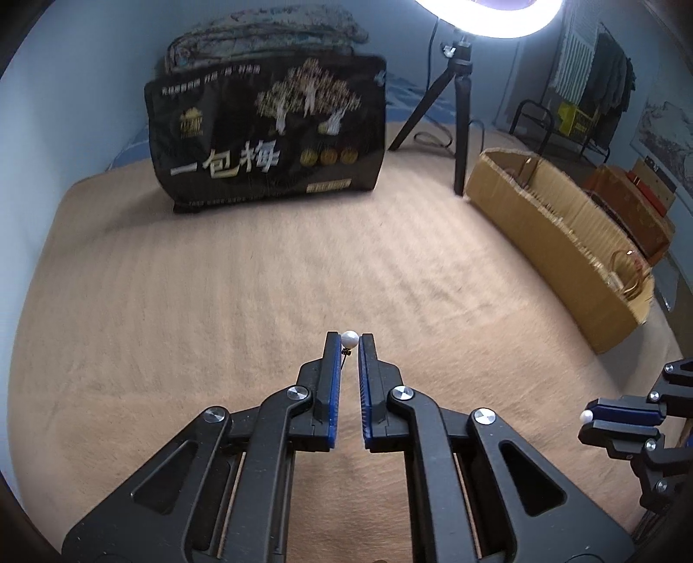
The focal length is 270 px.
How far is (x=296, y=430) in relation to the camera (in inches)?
2.56

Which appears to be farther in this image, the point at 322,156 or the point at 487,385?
the point at 322,156

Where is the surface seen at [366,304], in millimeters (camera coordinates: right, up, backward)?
(14, -22, -194)

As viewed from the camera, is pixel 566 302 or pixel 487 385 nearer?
pixel 487 385

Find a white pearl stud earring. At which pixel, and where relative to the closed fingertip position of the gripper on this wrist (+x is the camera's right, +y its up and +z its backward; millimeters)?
(349, 339), offset (1, 4, 6)

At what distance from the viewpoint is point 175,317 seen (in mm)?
169

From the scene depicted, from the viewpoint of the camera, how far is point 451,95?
1.45 m

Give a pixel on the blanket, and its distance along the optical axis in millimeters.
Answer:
[217,282], 194 millimeters

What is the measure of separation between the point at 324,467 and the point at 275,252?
167 millimetres

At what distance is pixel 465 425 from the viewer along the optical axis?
0.218ft

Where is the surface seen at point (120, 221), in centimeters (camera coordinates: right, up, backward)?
(-27.3, 6.3, -22.9)

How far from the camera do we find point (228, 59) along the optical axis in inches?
6.28

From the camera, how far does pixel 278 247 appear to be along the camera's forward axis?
0.728 feet

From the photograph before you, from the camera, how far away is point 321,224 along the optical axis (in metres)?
0.24

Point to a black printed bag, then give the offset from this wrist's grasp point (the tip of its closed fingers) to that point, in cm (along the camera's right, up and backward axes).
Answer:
(269,130), offset (-7.3, 16.8, -8.5)

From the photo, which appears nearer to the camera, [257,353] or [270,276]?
[257,353]

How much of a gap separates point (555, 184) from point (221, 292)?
17.62 inches

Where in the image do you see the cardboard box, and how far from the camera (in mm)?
[542, 243], 211 mm

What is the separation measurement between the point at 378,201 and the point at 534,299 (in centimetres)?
18.9

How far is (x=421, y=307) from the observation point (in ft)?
0.64

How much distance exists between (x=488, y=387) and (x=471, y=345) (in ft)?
0.12

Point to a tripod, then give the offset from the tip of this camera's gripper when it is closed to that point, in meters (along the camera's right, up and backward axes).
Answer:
(459, 100), offset (0.137, 0.247, -0.125)
